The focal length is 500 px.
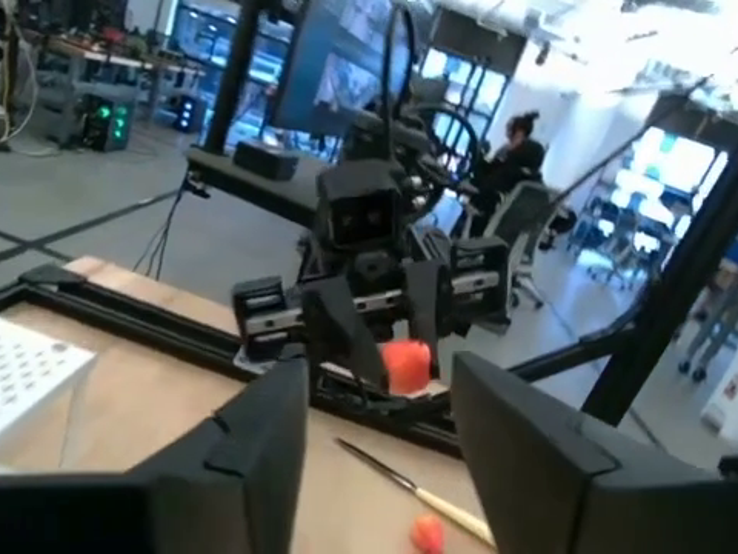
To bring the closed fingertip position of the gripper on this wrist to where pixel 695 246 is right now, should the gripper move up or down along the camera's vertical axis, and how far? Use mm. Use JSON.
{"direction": "up", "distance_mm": 51}

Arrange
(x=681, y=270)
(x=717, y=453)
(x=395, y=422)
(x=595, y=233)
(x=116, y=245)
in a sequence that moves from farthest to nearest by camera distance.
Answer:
(x=595, y=233), (x=717, y=453), (x=116, y=245), (x=395, y=422), (x=681, y=270)

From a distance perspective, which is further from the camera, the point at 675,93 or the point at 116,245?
the point at 675,93

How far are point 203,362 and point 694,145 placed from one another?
533.6cm

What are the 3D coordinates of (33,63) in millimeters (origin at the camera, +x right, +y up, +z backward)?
(-2803, 1777, -3927)

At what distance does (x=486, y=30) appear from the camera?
4821 millimetres

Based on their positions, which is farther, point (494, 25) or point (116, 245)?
point (494, 25)

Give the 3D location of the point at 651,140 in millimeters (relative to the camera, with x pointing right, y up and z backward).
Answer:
(2594, 1256, -4790)

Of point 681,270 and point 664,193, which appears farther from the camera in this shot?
point 664,193

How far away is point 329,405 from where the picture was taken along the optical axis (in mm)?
621

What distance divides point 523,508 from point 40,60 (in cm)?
517.3

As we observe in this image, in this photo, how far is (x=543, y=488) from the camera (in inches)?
2.76

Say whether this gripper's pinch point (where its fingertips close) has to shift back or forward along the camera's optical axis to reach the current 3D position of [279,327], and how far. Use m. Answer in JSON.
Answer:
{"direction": "forward", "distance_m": 0.210}

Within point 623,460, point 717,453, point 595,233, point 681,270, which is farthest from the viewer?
point 595,233

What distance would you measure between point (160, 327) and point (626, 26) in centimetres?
522.8

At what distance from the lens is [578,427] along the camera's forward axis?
0.239 ft

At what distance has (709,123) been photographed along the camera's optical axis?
15.277ft

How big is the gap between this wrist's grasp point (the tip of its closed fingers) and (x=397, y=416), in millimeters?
543

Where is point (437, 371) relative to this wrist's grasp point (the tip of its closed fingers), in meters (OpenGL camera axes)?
(0.034, -0.029, -0.154)

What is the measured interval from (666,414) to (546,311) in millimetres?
1237

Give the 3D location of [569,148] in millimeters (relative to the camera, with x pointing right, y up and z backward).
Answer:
(1909, 1229, -4925)

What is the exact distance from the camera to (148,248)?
287.5 centimetres

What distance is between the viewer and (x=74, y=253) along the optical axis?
2.502 meters

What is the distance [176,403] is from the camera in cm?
53.0

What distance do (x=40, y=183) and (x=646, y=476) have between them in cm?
390.7

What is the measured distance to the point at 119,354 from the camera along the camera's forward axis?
571mm

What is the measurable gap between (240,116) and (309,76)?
0.743 feet
